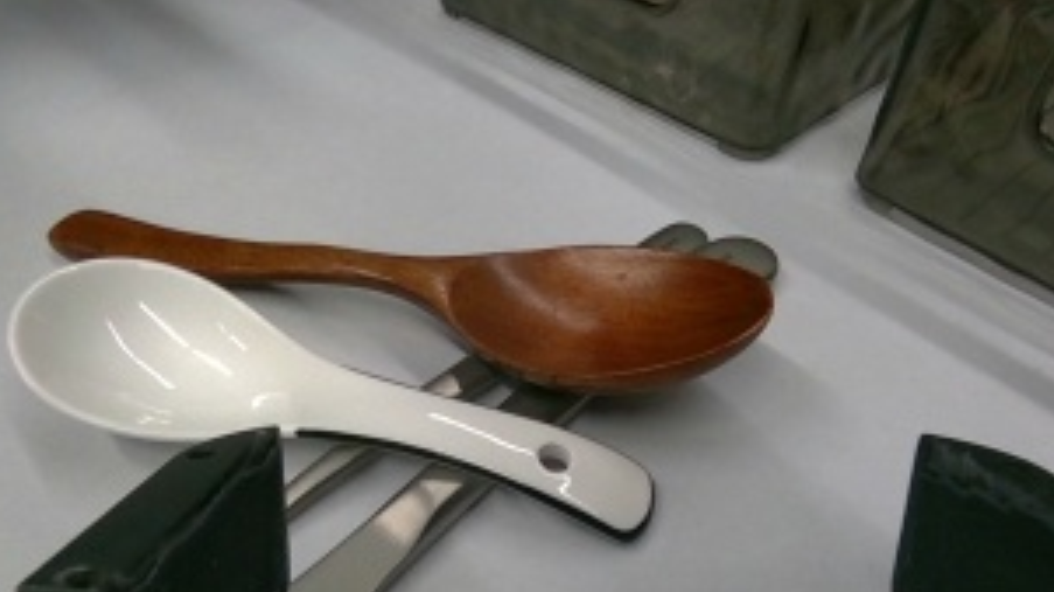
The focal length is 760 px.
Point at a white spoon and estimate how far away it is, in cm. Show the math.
Position in the image: (145, 352)
Edges: (14, 306), (645, 517)
Apparent size = √((645 - 14)² + (517 - 306)²) = 665 px
Actual size ≈ 13.5 cm
Depth = focal length × actual size / apparent size = 760 × 13.5 / 665 = 15.4 cm
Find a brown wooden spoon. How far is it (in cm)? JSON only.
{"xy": [593, 317], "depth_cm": 15.2}
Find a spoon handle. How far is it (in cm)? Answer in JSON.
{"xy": [96, 232], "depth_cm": 19.8}
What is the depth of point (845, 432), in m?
0.157
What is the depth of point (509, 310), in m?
0.157
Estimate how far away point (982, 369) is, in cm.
16.5
